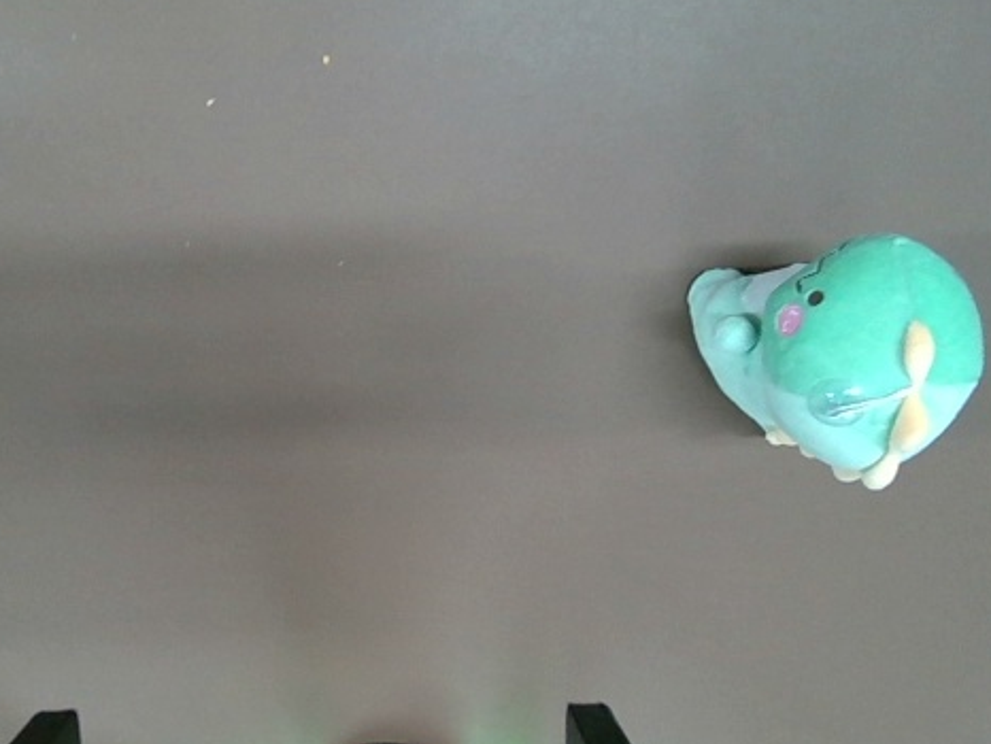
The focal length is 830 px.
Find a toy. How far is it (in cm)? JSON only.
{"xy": [849, 349], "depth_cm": 40.6}
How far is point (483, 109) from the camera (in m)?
0.538
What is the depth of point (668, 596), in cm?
65.7
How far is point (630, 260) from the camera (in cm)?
56.5
